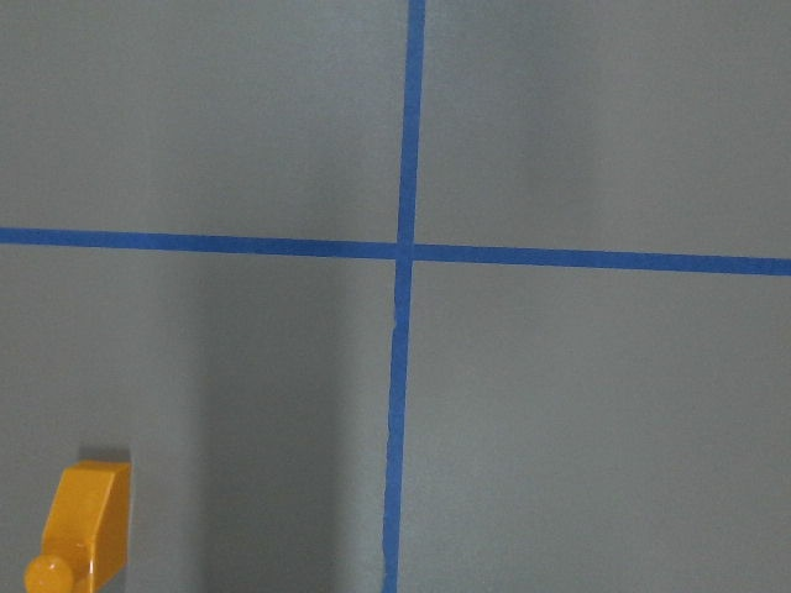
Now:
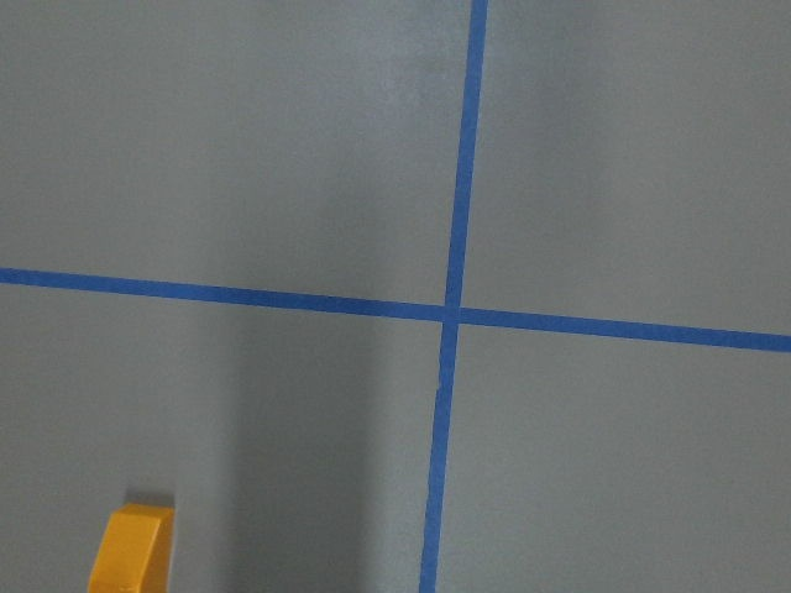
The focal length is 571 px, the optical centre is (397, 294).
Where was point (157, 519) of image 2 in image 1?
[112, 473]
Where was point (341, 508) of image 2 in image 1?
[302, 453]
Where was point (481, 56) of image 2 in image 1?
out of view
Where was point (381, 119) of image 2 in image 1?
[324, 53]
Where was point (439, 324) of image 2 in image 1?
[392, 262]
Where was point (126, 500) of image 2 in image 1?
[80, 457]
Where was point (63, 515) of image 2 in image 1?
[17, 476]
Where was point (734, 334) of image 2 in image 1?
[691, 258]
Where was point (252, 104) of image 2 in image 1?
[190, 43]
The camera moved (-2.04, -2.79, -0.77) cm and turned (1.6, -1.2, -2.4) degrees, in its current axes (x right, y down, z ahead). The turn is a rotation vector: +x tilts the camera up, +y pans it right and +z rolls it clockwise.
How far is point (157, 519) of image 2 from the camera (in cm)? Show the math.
Same point in image 1: (112, 473)
Lens distortion: small
Corrected for the turn = (112, 473) rotated by (-1.6, 1.2, 2.4) degrees = (117, 477)
Shift in y = 477 - 519 = -42 px
Pixels from centre = 477 - 294 = 183 px
Depth = (focal length * move down - pixels from centre * move ahead) / shift = (571 * (-2.79) - 183 * (-0.77)) / (-42) = (-1593.09 - (-140.91)) / (-42) = -1452.18 / (-42) = 34.6 cm
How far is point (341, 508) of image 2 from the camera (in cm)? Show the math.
Same point in image 1: (302, 453)
Lens distortion: small
Corrected for the turn = (302, 453) rotated by (-1.6, 1.2, 2.4) degrees = (307, 466)
Shift in y = 466 - 508 = -42 px
Pixels from centre = 466 - 294 = 172 px
Depth = (focal length * move down - pixels from centre * move ahead) / shift = (571 * (-2.79) - 172 * (-0.77)) / (-42) = (-1593.09 - (-132.44)) / (-42) = -1460.65 / (-42) = 34.8 cm
